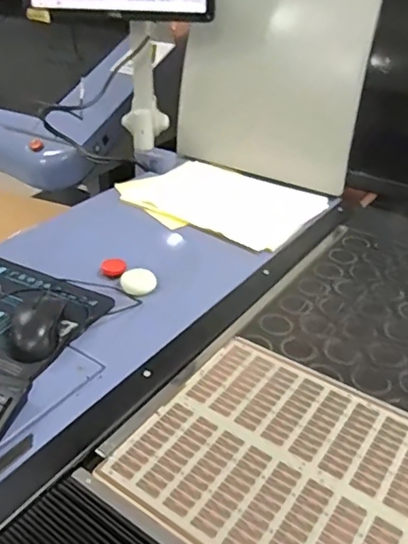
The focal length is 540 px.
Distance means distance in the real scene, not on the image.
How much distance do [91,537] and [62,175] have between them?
4.507 ft

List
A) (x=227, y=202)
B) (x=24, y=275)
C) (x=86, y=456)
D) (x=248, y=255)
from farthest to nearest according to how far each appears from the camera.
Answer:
(x=227, y=202) → (x=248, y=255) → (x=24, y=275) → (x=86, y=456)

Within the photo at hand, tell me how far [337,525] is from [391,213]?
0.674 metres

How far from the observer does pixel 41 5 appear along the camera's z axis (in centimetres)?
101.7

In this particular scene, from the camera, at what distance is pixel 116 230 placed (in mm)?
898

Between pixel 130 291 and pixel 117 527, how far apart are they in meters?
0.379

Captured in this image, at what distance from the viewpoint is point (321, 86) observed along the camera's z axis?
102.7 centimetres

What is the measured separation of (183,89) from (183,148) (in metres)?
0.121

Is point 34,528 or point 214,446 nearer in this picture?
point 34,528

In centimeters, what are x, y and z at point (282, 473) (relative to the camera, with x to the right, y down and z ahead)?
(7.2, 18.7, 51.4)

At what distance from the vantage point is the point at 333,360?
655 millimetres

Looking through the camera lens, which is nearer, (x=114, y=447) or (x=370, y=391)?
(x=114, y=447)

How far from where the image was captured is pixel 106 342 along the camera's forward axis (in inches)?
25.89

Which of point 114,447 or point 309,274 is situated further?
point 309,274

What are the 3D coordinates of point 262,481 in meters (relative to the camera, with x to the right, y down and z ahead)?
(0.052, 0.191, 0.506)

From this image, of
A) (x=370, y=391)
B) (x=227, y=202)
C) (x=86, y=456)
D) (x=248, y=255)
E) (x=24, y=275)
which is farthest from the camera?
(x=227, y=202)

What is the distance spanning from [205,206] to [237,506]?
592 mm

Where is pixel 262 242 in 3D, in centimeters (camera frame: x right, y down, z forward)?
(9.2, -4.6, 88.3)

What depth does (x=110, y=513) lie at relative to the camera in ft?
1.544

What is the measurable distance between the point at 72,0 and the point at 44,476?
87.5 cm

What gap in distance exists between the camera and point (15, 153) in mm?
1652

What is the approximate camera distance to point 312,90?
103.5cm

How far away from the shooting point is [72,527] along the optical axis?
1.509ft
